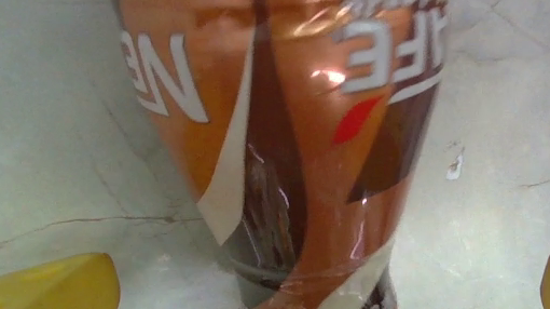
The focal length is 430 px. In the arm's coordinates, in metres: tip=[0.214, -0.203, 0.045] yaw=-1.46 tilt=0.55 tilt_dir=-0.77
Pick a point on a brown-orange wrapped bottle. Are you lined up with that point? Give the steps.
Brown-orange wrapped bottle: pixel (299, 71)
Where the gripper would land: (285, 232)
Error right in the picture ≈ -0.017 m (as if seen from straight overhead; perspective puts the point's pixel right of the landing spot)
Error up in the picture ≈ 0.045 m
Picture right, in the arm's axes = (cos(yaw), sin(yaw)) = (cos(-1.46), sin(-1.46)) = (0.111, -0.994)
Picture up, in the arm's axes = (-sin(yaw), cos(yaw)) = (0.994, 0.111)
Move = error right * picture right + error up * picture up = -0.017 * (0.111, -0.994) + 0.045 * (0.994, 0.111) = (0.043, 0.022) m
New position = tip + move = (0.214, -0.203) + (0.043, 0.022) = (0.257, -0.181) m
Length of the move = sqrt(0.043^2 + 0.022^2) = 0.048 m
Lined up (within 0.02 m)? 0.048 >= 0.02, so no
